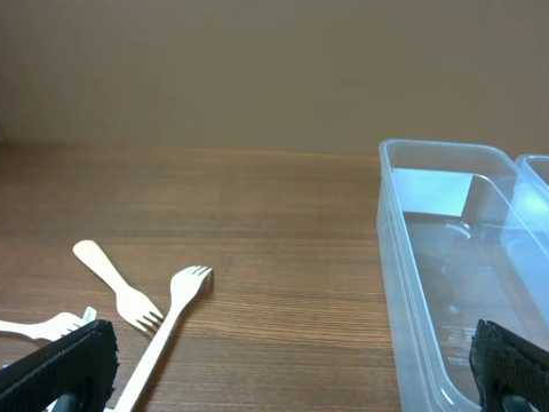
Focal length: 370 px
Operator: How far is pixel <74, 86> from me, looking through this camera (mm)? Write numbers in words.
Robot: Six hundred three millimetres.
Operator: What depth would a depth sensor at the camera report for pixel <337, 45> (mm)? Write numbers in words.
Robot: Five hundred twenty-two millimetres.
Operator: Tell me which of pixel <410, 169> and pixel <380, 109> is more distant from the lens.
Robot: Pixel <380, 109>.
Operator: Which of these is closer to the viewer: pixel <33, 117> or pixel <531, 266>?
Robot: Pixel <531, 266>.
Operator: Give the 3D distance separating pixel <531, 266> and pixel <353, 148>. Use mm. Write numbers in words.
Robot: Three hundred twenty-eight millimetres.
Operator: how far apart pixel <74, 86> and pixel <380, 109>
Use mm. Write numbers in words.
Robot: Four hundred eighty-one millimetres.
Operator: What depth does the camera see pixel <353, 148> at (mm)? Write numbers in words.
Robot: Six hundred millimetres.
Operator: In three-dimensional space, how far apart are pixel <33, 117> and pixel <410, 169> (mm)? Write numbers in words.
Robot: Six hundred nine millimetres.
